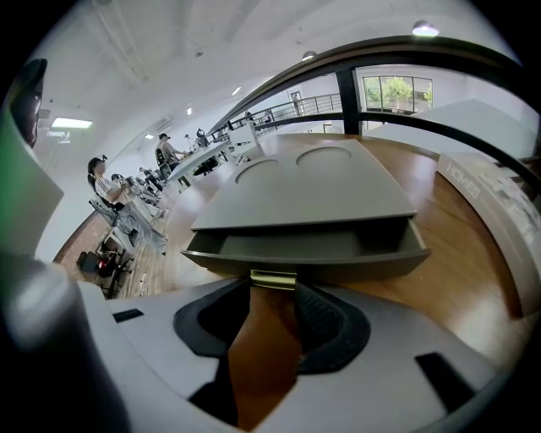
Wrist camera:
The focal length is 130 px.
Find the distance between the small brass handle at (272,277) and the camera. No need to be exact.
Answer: 10 cm.
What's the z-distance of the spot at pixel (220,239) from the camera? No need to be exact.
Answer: 18 cm.
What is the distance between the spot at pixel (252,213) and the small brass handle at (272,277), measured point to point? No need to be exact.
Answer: 7 cm.
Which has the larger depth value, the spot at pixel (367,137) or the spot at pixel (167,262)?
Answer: The spot at pixel (367,137).
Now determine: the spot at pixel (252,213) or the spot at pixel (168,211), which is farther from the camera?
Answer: The spot at pixel (168,211).
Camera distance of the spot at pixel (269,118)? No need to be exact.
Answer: 460 cm.
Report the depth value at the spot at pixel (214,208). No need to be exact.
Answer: 17 cm.
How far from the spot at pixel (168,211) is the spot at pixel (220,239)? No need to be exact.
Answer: 364 cm.
